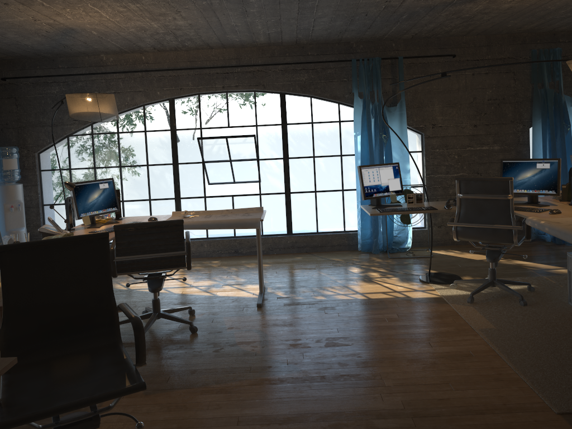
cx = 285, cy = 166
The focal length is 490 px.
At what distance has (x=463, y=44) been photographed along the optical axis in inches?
232

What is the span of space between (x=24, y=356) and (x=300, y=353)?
168 cm

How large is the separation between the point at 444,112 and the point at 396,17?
1632 mm

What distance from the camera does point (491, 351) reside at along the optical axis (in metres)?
3.10

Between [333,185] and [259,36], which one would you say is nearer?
[259,36]

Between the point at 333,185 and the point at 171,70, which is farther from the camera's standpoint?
the point at 333,185

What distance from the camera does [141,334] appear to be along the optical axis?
2.00m

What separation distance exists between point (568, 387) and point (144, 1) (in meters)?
3.77

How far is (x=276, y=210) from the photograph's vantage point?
17.6 metres

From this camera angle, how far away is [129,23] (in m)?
4.49

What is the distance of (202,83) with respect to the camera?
593 cm

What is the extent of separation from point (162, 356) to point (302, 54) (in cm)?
384

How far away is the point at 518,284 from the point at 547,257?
1382 mm

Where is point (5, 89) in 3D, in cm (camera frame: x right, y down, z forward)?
(-338, -93, 594)

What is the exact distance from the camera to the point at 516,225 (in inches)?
149

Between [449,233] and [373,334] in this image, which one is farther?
[449,233]

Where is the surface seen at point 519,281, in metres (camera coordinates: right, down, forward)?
(1.97, 0.97, 4.16)

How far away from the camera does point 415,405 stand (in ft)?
8.27

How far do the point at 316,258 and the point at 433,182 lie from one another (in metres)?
1.70

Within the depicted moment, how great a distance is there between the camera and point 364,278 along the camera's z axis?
4.81 meters

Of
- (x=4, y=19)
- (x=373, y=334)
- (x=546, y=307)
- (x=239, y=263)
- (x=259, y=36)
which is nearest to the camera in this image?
(x=373, y=334)

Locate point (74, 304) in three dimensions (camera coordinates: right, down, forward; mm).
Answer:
(-941, 613, 2190)

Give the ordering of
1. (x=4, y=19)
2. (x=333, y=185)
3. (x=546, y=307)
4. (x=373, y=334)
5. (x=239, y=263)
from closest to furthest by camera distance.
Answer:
(x=373, y=334) → (x=546, y=307) → (x=4, y=19) → (x=239, y=263) → (x=333, y=185)
